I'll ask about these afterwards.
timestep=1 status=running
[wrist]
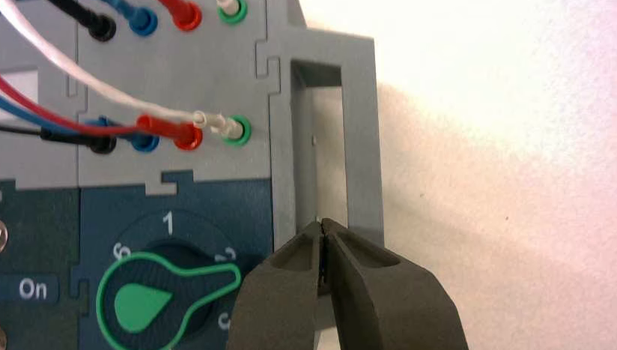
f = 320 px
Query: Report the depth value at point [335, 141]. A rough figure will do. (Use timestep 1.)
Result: Roughly 22 cm.
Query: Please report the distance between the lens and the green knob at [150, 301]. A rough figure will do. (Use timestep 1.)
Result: Roughly 12 cm.
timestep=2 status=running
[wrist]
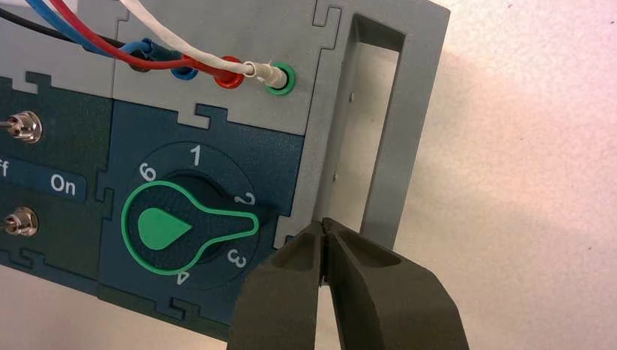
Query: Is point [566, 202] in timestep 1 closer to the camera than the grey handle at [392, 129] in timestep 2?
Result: No.
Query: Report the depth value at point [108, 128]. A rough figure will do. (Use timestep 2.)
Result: Roughly 16 cm.
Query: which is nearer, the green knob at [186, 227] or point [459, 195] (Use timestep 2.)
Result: The green knob at [186, 227].
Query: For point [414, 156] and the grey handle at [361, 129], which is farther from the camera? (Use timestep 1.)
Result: Point [414, 156].
